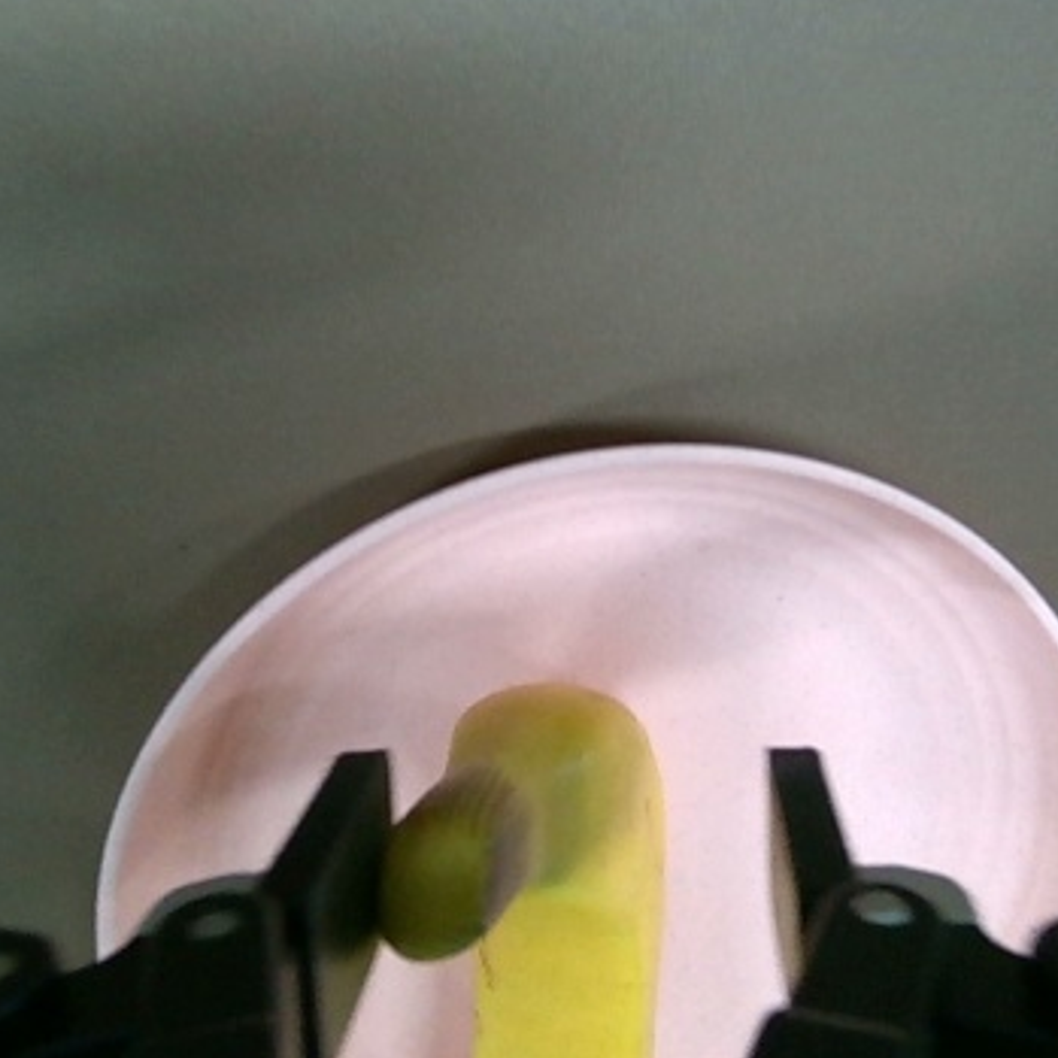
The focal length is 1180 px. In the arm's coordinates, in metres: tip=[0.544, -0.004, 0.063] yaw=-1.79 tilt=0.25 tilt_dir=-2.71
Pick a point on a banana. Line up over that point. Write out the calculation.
Banana: at (562, 923)
Spot straight below the gripper: (565, 729)
Offset right in the image ≈ -0.003 m
Offset up in the image ≈ -0.019 m
Image right, in the arm's axes = (cos(yaw), sin(yaw)) = (cos(-1.79), sin(-1.79)) = (-0.217, -0.976)
Image up, in the arm's axes = (-sin(yaw), cos(yaw)) = (0.976, -0.217)
Move = offset right · image right + offset up · image up = -0.003 · (-0.217, -0.976) + (-0.019) · (0.976, -0.217) = (-0.018, 0.007) m
New position = tip + move = (0.544, -0.004) + (-0.018, 0.007) = (0.526, 0.003) m
Distance to move = √((-0.018)² + 0.007²) = 0.019 m
Lined up already (within 0.02 m)? 0.019 < 0.02, so yes
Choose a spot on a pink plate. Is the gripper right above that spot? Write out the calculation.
Pink plate: at (895, 622)
Spot straight below the gripper: (565, 729)
Offset right in the image ≈ 0.067 m
Offset up in the image ≈ -0.007 m, after correcting for the viewing angle (in raw pixels, the point is above the landing spot)
Image right, in the arm's axes = (cos(yaw), sin(yaw)) = (cos(-1.79), sin(-1.79)) = (-0.217, -0.976)
Image up, in the arm's axes = (-sin(yaw), cos(yaw)) = (0.976, -0.217)
Move = offset right · image right + offset up · image up = 0.067 · (-0.217, -0.976) + (-0.007) · (0.976, -0.217) = (-0.021, -0.064) m
New position = tip + move = (0.544, -0.004) + (-0.021, -0.064) = (0.523, -0.068) m
Distance to move = √((-0.021)² + (-0.064)²) = 0.067 m
Lined up (within 0.02 m)? 0.067 ≥ 0.02, so no
